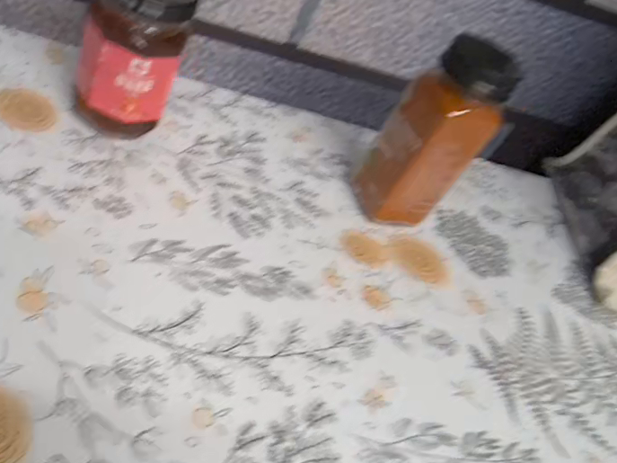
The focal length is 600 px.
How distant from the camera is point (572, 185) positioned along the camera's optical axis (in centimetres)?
57.4

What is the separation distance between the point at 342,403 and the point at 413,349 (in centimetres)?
6.7

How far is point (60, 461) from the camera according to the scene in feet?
0.71

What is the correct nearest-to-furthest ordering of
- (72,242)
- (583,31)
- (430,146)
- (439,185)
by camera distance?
(72,242), (430,146), (439,185), (583,31)

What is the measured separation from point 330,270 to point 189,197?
92mm

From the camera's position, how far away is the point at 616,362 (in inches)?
17.60

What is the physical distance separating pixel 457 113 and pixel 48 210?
23.2 centimetres

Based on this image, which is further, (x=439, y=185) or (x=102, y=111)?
(x=439, y=185)

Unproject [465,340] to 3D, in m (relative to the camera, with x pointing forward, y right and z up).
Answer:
(0.392, 0.085, -0.062)

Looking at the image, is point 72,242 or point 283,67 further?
point 283,67

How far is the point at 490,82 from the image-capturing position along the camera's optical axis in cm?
37.9

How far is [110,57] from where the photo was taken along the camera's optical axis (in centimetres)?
32.6

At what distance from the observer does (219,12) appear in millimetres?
461

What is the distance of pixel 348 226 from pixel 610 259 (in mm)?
190

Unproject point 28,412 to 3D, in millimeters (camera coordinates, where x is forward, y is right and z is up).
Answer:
(223, -112, -69)

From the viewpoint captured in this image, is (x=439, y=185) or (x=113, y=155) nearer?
(x=113, y=155)

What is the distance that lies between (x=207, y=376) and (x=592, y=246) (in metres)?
0.34

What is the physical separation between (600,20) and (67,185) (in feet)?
1.38

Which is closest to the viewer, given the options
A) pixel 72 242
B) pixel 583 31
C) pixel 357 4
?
pixel 72 242

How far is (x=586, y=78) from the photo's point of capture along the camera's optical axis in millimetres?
582

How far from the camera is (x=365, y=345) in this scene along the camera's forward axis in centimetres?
34.9

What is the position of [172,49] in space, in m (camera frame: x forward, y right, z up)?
(0.336, -0.076, 0.093)

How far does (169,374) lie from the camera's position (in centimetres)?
27.1
